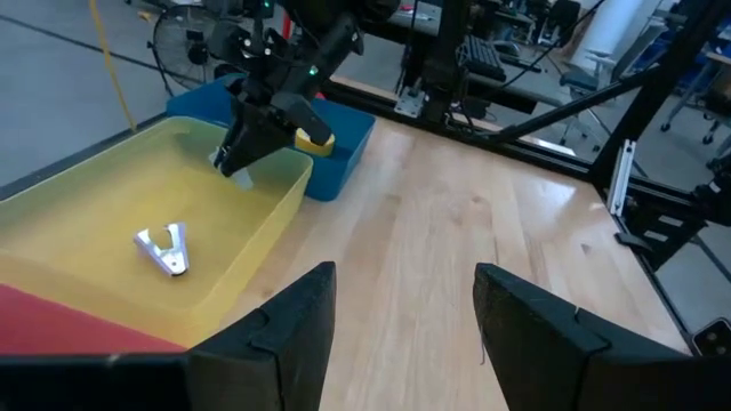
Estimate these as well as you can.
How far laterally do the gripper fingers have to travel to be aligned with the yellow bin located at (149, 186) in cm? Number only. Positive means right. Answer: -26.7
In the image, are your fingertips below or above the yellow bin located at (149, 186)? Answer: below
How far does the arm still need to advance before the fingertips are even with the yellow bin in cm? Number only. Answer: 31.4
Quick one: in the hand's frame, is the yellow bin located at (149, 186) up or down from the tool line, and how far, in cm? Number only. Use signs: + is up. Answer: -6.6
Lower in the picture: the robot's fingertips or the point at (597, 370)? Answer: the point at (597, 370)
